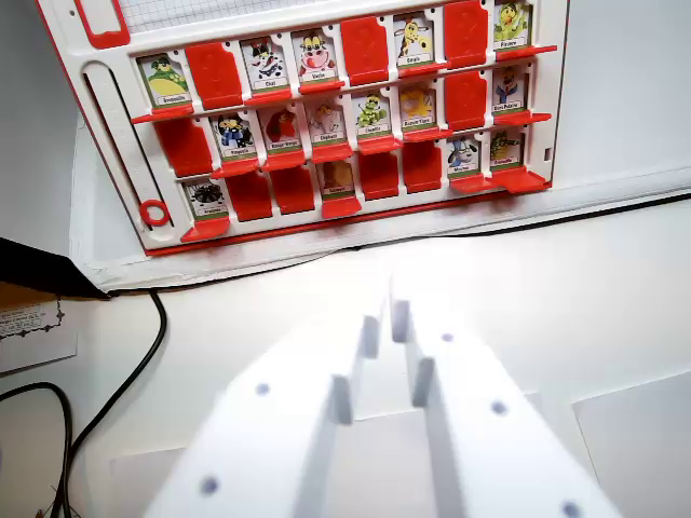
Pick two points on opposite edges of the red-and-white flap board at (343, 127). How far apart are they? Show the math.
True size ~ 31.4 cm
Edges: (89, 127), (557, 127)
Apparent size = 557 - 89 = 468 px
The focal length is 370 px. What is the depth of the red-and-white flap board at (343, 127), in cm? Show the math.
Distance from the camera = focal length * true size / apparent size = 370 * 31.4 / 468 = 24.8 cm
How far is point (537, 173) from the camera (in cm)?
27.8
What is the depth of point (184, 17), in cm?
21.9
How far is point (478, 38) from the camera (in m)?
0.234
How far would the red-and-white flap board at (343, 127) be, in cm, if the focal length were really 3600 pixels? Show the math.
Distance from the camera = focal length * true size / apparent size = 3600 * 31.4 / 468 = 241.5 cm
